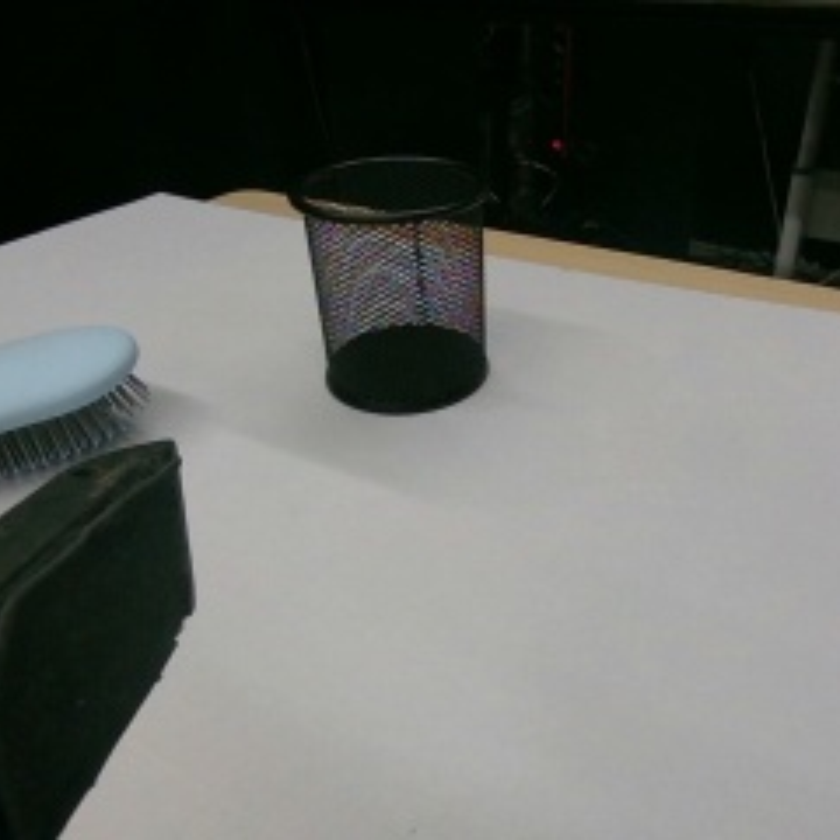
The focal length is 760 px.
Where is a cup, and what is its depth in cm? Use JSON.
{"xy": [400, 285], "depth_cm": 32.5}
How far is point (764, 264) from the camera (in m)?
1.957
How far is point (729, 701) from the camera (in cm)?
22.4
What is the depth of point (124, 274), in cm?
51.8
